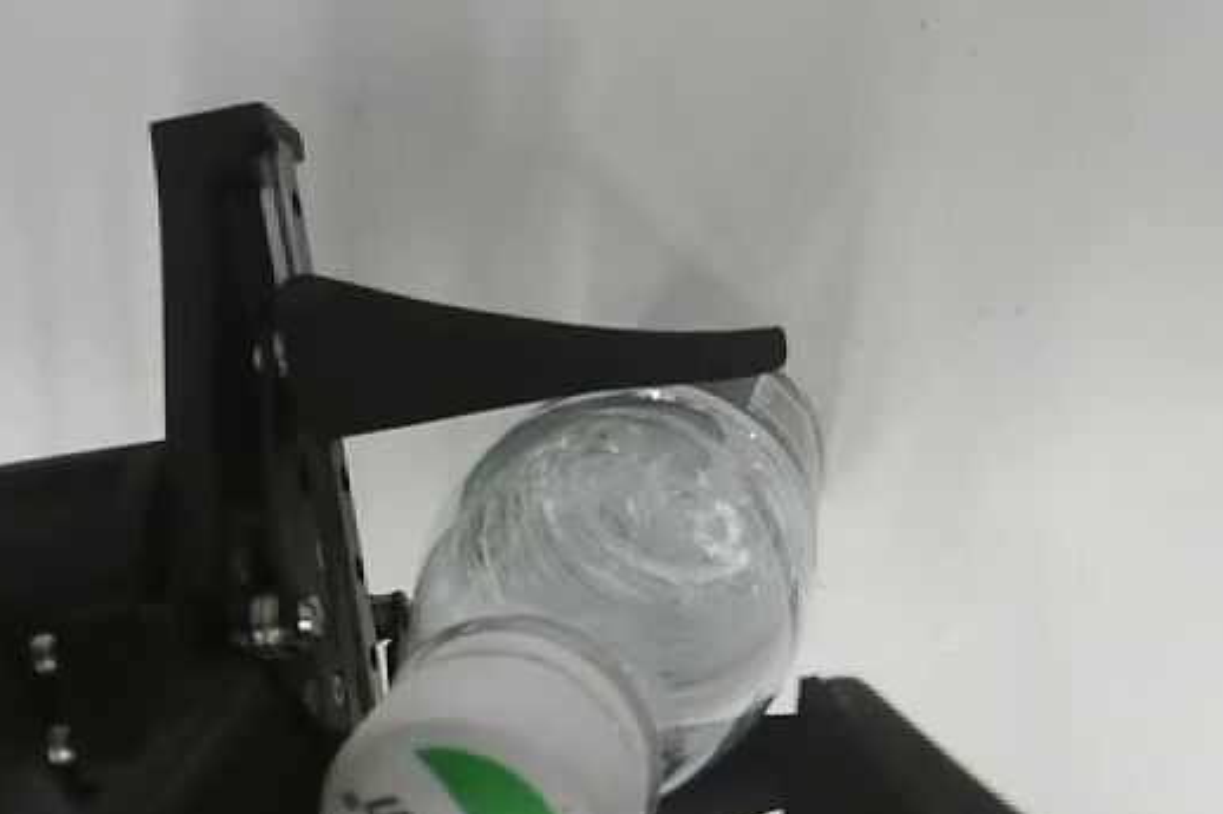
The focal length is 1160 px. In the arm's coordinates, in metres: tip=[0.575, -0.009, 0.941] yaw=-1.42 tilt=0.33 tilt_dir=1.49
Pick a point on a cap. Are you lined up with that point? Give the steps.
Cap: at (489, 812)
Going straight down, the gripper lands at: (538, 766)
Error right in the image ≈ -0.001 m
Error up in the image ≈ 0.002 m
Image right, in the arm's axes = (cos(yaw), sin(yaw)) = (cos(-1.42), sin(-1.42)) = (0.150, -0.989)
Image up, in the arm's axes = (-sin(yaw), cos(yaw)) = (0.989, 0.150)
Move = error right * image right + error up * image up = -0.001 * (0.150, -0.989) + 0.002 * (0.989, 0.150) = (0.002, 0.001) m
Goal = tip + move = (0.575, -0.009) + (0.002, 0.001) = (0.577, -0.008) m
Distance to move = sqrt(0.002^2 + 0.001^2) = 0.002 m
Lined up (within 0.02 m)? 0.002 < 0.02, so yes
